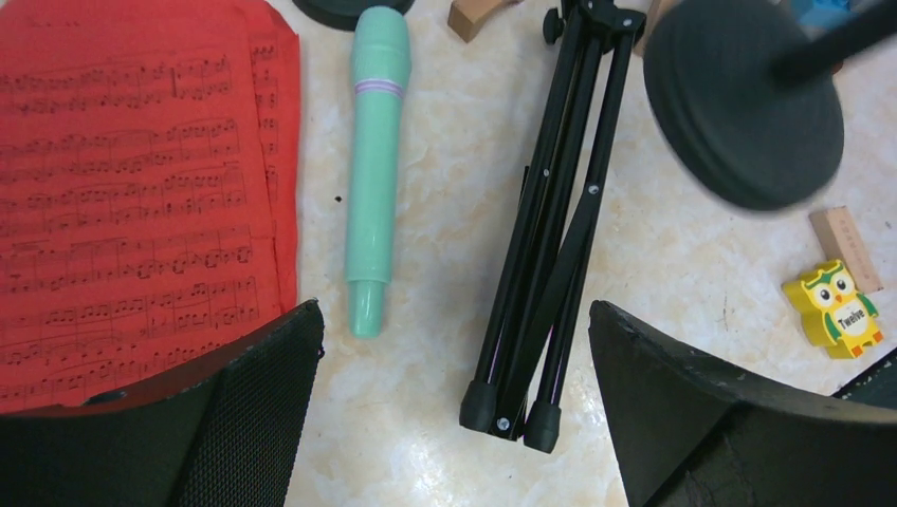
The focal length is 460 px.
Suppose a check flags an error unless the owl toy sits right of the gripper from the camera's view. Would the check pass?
Yes
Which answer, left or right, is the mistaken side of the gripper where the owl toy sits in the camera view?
Left
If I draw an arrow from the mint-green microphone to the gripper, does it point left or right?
Right
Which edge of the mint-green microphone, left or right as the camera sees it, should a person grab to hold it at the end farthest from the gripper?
Left
